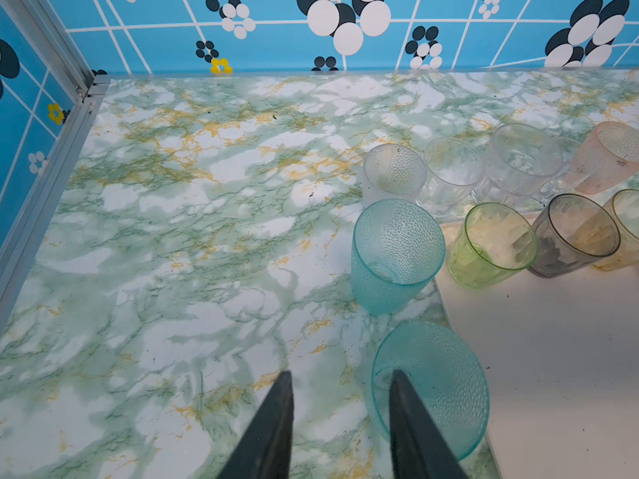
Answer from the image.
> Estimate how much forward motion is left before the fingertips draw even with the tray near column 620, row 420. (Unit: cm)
11.7 centimetres
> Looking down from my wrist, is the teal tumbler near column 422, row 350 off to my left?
no
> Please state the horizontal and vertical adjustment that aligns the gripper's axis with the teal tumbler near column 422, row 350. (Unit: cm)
right 6.2 centimetres, down 9.7 centimetres
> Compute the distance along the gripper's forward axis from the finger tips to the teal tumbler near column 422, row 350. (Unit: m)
0.094 metres
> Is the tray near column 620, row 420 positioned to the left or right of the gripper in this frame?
right
